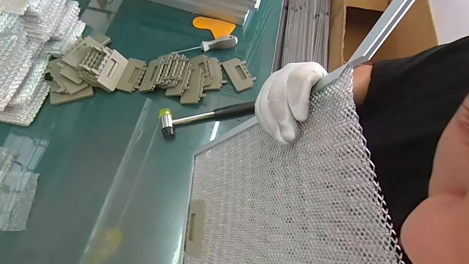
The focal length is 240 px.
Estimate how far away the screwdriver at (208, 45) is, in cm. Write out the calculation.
Opposite edges: (172, 53), (237, 39)
Real span across the line of sight ≈ 16.1 cm
Span in pixels = √((237 − 172)² + (53 − 39)²) = 66 px
Distance from the camera = focal length × real span / span in pixels = 240 × 16.1 / 66 = 58.5 cm
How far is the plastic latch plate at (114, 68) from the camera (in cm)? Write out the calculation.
Opposite edges: (121, 54), (103, 89)
Real span across the line of sight ≈ 8.4 cm
Span in pixels = √((121 − 103)² + (89 − 54)²) = 39 px
Distance from the camera = focal length × real span / span in pixels = 240 × 8.4 / 39 = 51.7 cm
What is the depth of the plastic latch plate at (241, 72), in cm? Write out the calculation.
Opposite edges: (231, 59), (248, 89)
Real span across the line of sight ≈ 8.1 cm
Span in pixels = √((248 − 231)² + (89 − 59)²) = 34 px
Distance from the camera = focal length × real span / span in pixels = 240 × 8.1 / 34 = 57.2 cm
